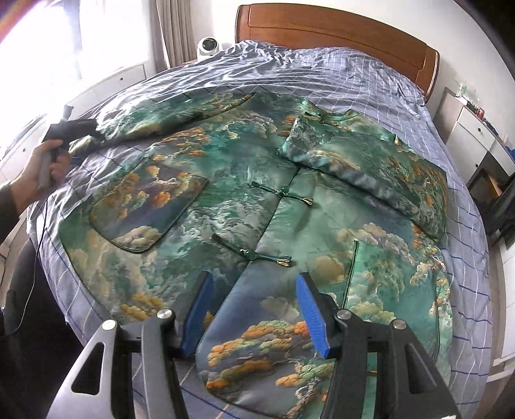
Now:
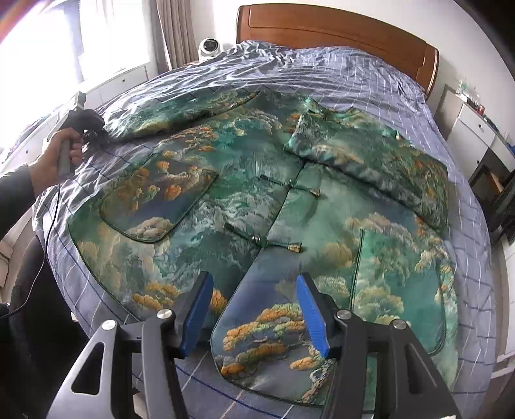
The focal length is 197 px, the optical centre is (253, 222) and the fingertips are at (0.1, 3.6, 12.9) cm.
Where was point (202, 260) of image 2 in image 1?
[188, 273]
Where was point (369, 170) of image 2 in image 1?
[366, 177]
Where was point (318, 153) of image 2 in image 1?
[313, 158]
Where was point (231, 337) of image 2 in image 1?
[216, 353]
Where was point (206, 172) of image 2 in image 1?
[196, 178]
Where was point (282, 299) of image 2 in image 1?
[269, 316]
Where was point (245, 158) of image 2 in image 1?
[236, 163]
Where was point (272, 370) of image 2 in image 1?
[257, 386]
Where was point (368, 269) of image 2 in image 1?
[361, 284]
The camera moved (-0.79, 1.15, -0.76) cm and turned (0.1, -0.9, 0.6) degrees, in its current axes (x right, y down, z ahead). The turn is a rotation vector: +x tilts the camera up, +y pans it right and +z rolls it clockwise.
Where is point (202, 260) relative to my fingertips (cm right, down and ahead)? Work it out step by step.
Same point in image 1: (188, 273)
Lens distortion: too large to triangulate
Estimated depth ≈ 17.2 cm
Right of the camera ≈ -4.7 cm
Down from the camera ≈ 3.5 cm
Offset = (right, down, depth) - fingertips = (-4.7, 3.5, 17.2) - (0.1, 3.6, 12.9) = (-4.8, -0.1, 4.3) cm
Would the fingertips close on that exact spot? no
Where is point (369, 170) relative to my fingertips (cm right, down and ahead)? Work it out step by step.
Same point in image 1: (366, 177)
Lens distortion: too large to triangulate
Estimated depth ≈ 25.7 cm
Right of the camera ≈ 17.8 cm
Down from the camera ≈ -7.9 cm
Offset = (right, down, depth) - fingertips = (17.8, -7.9, 25.7) - (0.1, 3.6, 12.9) = (17.7, -11.5, 12.8) cm
Would the fingertips close on that exact spot? no
